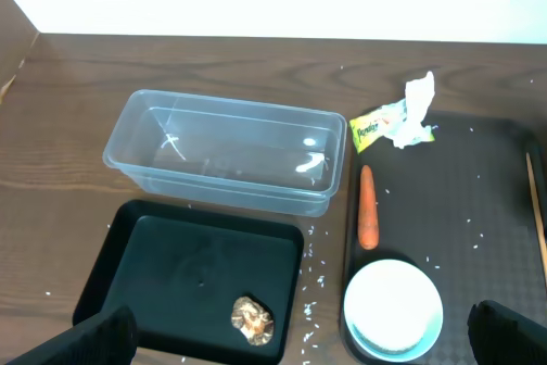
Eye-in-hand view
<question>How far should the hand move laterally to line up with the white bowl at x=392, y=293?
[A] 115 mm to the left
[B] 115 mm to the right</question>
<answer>B</answer>
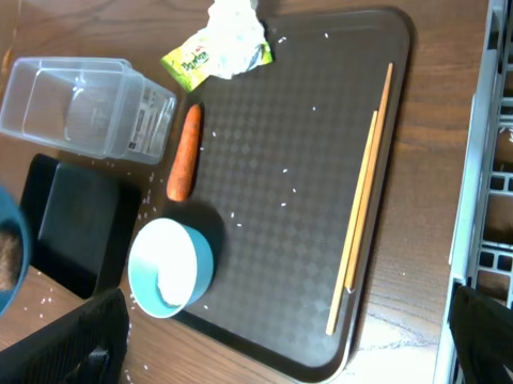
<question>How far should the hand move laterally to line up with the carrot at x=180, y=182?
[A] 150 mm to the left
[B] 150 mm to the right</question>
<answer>A</answer>
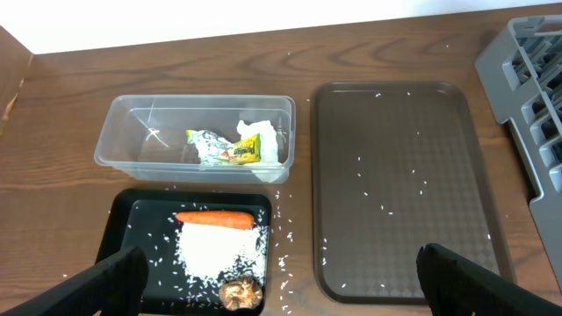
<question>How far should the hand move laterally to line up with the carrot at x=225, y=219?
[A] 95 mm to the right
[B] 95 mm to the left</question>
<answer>B</answer>
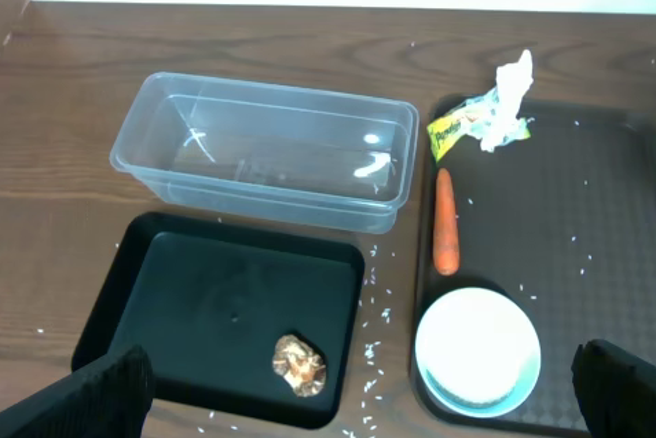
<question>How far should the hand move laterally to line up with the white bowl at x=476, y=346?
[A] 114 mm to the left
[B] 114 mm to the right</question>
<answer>B</answer>
